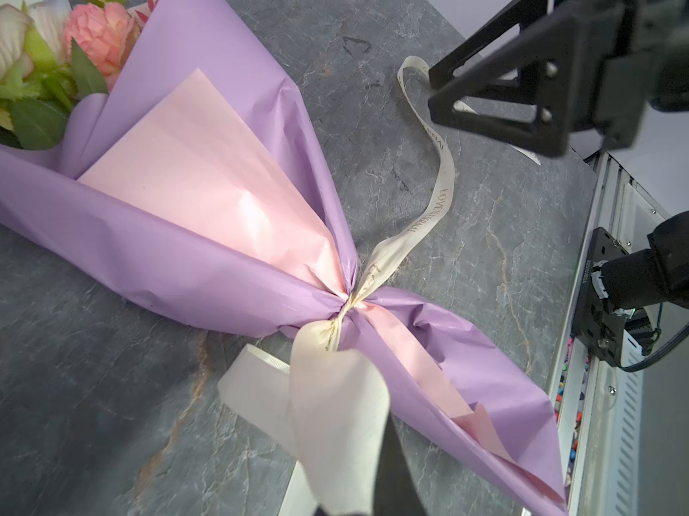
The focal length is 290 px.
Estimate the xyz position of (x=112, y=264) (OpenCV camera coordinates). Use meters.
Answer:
(-0.120, 0.003, 0.161)

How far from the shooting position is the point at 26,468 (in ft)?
0.549

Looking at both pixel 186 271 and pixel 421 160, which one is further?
pixel 421 160

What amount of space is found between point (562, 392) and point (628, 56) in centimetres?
31.2

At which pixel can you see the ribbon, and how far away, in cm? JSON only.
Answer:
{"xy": [441, 179], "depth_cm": 34.8}

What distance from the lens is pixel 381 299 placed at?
20.9cm

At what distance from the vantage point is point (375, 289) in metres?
0.212

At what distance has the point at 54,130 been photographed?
7.31 inches

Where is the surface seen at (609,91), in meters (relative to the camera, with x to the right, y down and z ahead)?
(0.122, -0.072, 0.125)

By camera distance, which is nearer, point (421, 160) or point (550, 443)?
point (550, 443)

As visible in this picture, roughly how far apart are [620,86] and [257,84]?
201 millimetres

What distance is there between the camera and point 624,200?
492 millimetres

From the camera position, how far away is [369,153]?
0.324m

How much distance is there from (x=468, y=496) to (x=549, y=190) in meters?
0.395

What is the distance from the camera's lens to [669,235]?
293mm

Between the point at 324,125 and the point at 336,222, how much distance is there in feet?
0.507

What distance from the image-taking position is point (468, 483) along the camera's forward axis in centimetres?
23.5

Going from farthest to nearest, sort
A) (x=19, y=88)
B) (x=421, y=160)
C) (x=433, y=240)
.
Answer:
(x=421, y=160), (x=433, y=240), (x=19, y=88)
